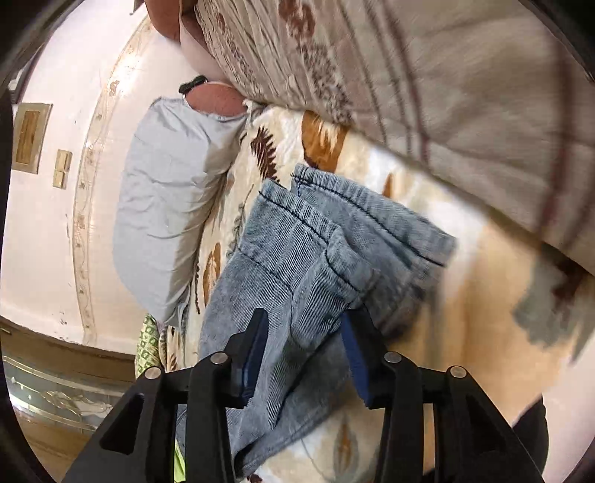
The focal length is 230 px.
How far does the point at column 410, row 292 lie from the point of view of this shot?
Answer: 10.7 centimetres
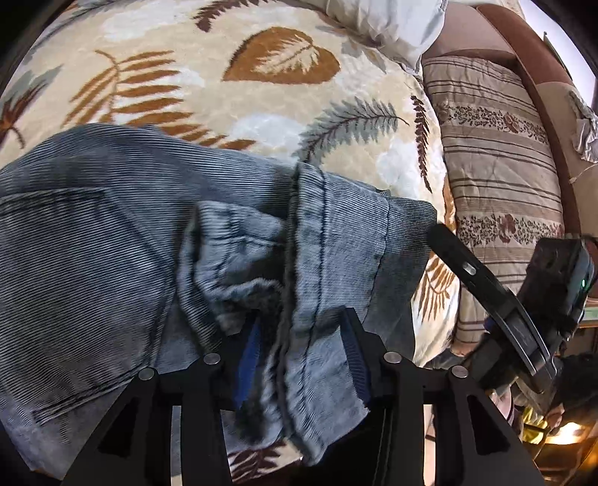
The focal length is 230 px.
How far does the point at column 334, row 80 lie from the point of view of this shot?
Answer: 18.4 centimetres
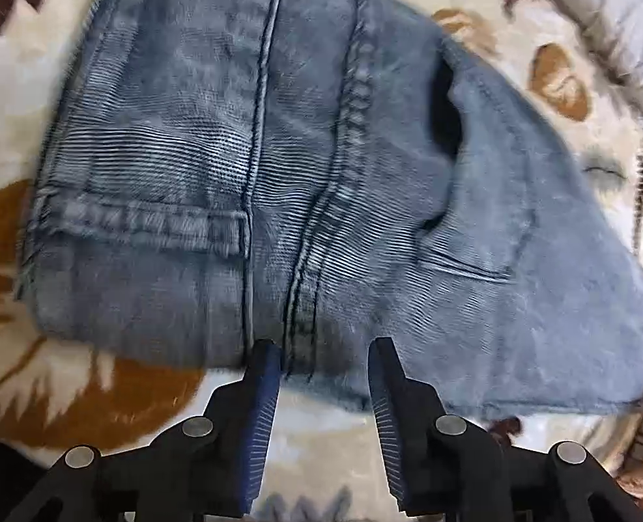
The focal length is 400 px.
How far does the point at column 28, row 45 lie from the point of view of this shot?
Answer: 11.0 centimetres
